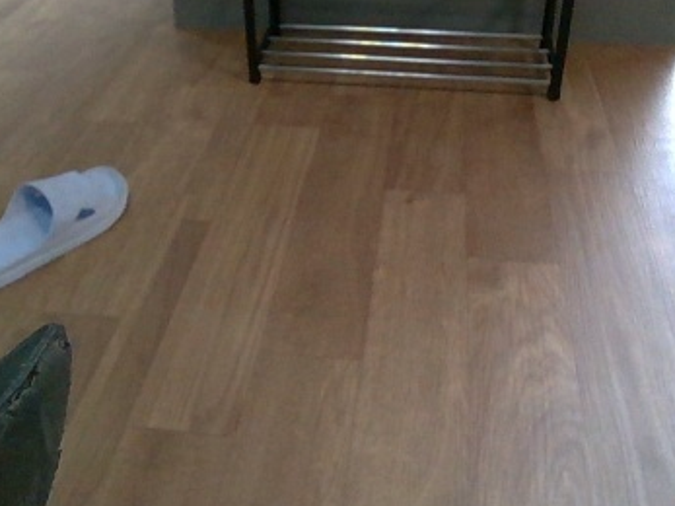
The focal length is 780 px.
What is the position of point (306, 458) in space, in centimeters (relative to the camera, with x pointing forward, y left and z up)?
(69.8, 2.7, -17.8)

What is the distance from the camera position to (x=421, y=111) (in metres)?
1.189

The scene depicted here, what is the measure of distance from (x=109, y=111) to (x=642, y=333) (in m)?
0.824

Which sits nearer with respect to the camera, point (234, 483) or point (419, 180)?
point (234, 483)

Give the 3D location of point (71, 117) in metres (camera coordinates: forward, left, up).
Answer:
(1.173, 0.410, 0.208)

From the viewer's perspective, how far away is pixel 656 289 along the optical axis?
33.94 inches

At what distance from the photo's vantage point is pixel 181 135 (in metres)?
1.132

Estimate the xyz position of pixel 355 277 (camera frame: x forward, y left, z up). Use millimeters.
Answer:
(883, -20, -26)

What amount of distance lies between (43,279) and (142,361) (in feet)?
0.609

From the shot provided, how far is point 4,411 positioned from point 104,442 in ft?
2.187

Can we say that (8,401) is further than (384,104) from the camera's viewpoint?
No

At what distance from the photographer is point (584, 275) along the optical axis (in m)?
0.881

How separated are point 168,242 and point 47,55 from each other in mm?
623

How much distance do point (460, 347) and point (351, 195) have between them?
0.291 meters

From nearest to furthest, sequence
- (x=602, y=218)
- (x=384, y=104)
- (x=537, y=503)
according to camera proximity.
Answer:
(x=537, y=503), (x=602, y=218), (x=384, y=104)

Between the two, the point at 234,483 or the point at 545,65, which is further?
the point at 545,65

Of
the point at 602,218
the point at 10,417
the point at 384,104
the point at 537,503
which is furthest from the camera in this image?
the point at 384,104

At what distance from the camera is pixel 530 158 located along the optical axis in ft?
3.541

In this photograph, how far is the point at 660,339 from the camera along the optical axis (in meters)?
0.801

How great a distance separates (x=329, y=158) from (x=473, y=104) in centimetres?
28.3

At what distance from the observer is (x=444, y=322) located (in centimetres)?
82.6

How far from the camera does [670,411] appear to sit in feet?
2.398

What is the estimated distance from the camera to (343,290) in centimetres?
86.5
